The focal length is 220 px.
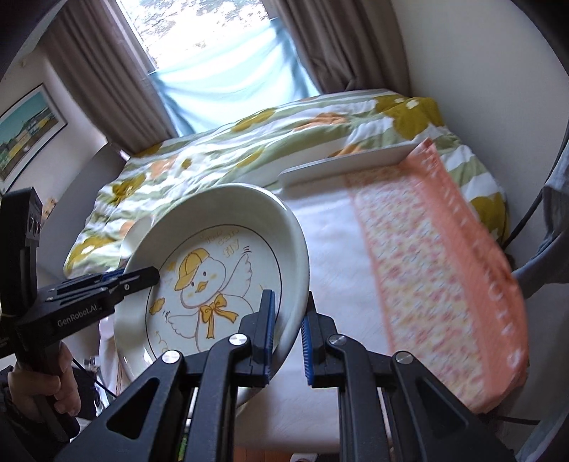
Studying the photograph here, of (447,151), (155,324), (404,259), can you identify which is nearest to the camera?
(155,324)

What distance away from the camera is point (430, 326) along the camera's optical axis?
185 mm

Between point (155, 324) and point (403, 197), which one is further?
point (403, 197)

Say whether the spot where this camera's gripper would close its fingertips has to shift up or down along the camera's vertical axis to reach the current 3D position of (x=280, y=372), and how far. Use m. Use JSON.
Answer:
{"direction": "down", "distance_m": 0.108}

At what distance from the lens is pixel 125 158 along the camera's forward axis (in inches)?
49.33

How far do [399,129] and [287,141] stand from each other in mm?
390

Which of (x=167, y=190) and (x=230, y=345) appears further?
(x=167, y=190)

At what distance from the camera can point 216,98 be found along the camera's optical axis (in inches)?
47.21

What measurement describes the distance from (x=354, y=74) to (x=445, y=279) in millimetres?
1244

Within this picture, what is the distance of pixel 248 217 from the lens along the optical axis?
166 mm

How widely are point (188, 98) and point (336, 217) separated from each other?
1489 mm

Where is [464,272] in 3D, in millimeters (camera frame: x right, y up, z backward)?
(222, -36, -199)

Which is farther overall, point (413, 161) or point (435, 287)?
point (413, 161)

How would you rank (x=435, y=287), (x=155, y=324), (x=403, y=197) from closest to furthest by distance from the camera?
(x=155, y=324), (x=435, y=287), (x=403, y=197)

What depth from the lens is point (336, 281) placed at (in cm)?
25.6

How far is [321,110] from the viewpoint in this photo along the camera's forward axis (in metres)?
0.849

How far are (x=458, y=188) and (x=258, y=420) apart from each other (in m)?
0.381

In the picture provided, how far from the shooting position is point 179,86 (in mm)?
1081

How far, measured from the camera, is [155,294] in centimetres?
17.1

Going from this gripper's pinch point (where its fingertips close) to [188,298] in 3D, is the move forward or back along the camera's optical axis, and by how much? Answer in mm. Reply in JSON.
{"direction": "forward", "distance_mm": 33}

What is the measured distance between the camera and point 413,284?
219mm

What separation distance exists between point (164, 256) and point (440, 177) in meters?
0.362

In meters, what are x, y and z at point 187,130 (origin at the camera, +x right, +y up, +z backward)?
(-0.728, 0.843, -1.369)

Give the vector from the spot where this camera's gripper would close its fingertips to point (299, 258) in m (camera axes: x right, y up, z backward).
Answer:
(0.006, 0.028, 0.019)

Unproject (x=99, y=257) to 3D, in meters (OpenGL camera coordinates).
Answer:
(-0.728, -0.057, -0.625)

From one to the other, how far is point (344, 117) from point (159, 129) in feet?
4.076

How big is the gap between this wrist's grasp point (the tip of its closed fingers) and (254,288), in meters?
0.027
